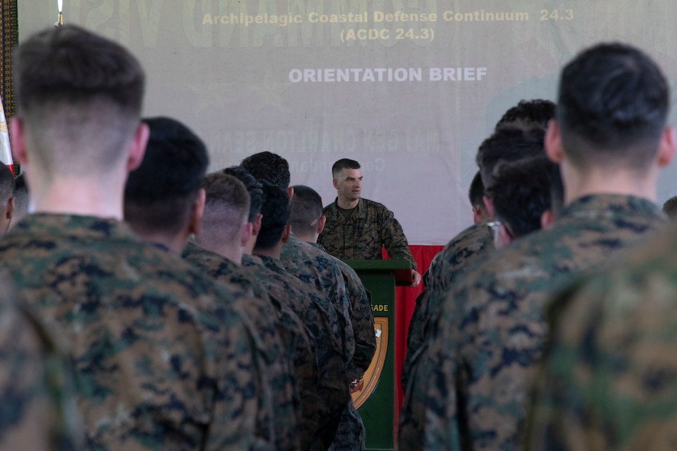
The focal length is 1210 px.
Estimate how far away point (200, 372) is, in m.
1.730
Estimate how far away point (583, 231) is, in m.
1.784
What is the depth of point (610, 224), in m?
1.765
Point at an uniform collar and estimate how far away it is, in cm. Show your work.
Pixel: (74, 226)
Edge pixels: (19, 223), (138, 236)
Size in pixels = √((138 − 19)² + (236 − 223)²) = 120 px
Real size ≈ 17.0 cm
Depth = focal length × real size ÷ size in pixels = 1210 × 17.0 ÷ 120 = 171.4 cm
